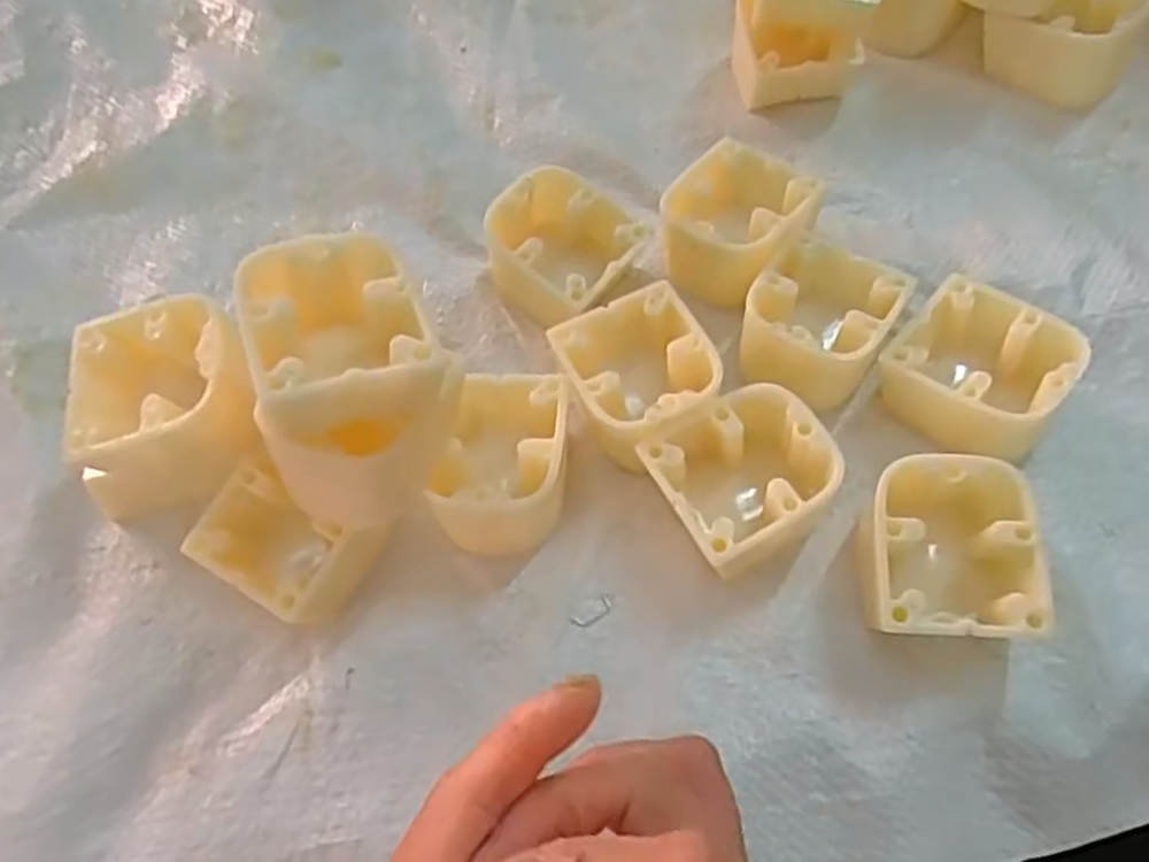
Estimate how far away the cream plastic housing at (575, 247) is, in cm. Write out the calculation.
Opposite edges: (493, 199), (609, 286)
Physical span ≈ 5.8 cm
Span in pixels = sqrt((609 - 493)^2 + (286 - 199)^2) = 145 px
Focal length ≈ 860 px
Distance = focal length * physical span / span in pixels = 860 * 5.8 / 145 = 34.4 cm
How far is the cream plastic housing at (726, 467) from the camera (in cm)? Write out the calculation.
Opposite edges: (679, 518), (822, 423)
Physical span ≈ 5.9 cm
Span in pixels = sqrt((822 - 679)^2 + (518 - 423)^2) = 172 px
Distance = focal length * physical span / span in pixels = 860 * 5.9 / 172 = 29.5 cm
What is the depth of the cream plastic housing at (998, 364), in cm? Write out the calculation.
Opposite edges: (892, 340), (1037, 440)
Physical span ≈ 6.3 cm
Span in pixels = sqrt((1037 - 892)^2 + (440 - 340)^2) = 176 px
Distance = focal length * physical span / span in pixels = 860 * 6.3 / 176 = 30.8 cm
